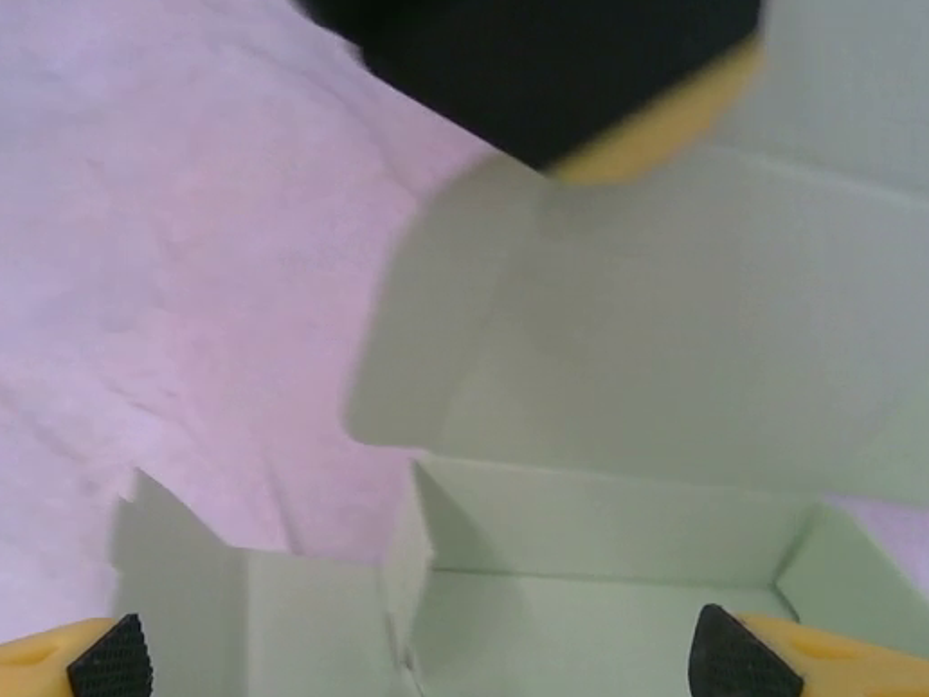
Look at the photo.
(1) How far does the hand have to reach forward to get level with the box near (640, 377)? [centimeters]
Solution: Approximately 9.3 centimeters.
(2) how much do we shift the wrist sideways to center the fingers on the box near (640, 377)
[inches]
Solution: 2.2 inches right, roughly.
